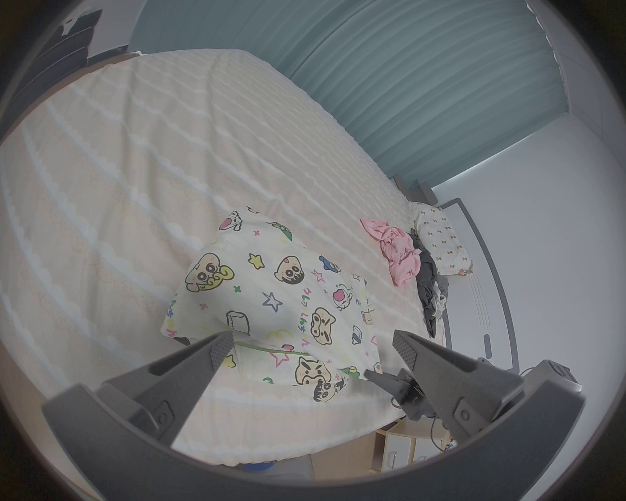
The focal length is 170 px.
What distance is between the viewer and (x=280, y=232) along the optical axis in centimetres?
23.5

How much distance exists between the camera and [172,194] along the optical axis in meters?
0.185

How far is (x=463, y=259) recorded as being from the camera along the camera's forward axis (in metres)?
0.955

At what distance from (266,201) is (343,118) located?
1.317 meters

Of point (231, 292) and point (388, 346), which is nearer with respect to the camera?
point (231, 292)

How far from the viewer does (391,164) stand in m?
1.420

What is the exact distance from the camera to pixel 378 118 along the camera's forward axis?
1.083 metres

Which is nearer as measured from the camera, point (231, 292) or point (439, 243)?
point (231, 292)

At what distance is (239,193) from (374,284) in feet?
1.281

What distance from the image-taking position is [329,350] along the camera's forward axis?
212 millimetres

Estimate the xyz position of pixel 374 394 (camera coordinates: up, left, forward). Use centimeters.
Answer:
(-31.5, -13.4, 28.8)

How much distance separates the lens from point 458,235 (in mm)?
1135

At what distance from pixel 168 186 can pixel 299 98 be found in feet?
2.880

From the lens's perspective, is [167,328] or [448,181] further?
[448,181]

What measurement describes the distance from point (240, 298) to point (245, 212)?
0.141 metres

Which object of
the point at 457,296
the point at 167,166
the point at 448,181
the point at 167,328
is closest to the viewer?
the point at 167,328

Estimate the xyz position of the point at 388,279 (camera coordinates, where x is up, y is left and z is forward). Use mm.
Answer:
(-93, -246, 519)

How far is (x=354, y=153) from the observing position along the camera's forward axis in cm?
84.6

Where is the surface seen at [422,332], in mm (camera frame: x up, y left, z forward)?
(-335, -449, 580)

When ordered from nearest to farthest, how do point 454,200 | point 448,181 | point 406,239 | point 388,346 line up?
point 388,346 < point 406,239 < point 454,200 < point 448,181

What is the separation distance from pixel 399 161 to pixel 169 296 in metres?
1.806

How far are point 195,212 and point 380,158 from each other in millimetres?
1635

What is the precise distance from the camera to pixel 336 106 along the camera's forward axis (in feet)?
3.442
